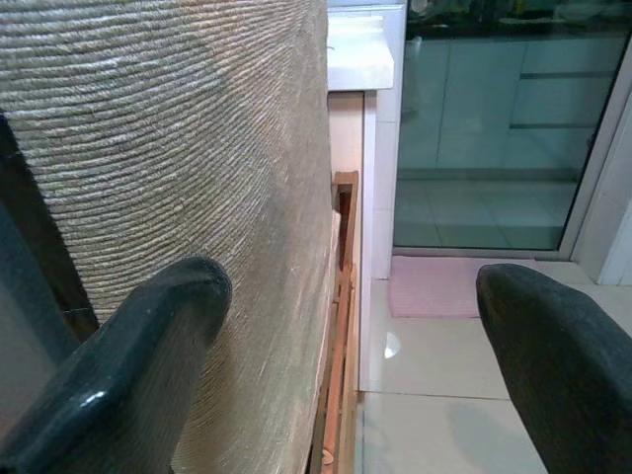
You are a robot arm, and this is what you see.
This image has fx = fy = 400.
Determine whether the surface at <201, 191> is positioned farther from the camera than the surface at <60, 96>. (yes/no) Yes.
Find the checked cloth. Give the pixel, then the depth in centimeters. This image doesn't seem to have a checked cloth in it.
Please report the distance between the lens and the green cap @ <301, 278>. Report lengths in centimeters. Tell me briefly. I can't find the green cap in this picture.
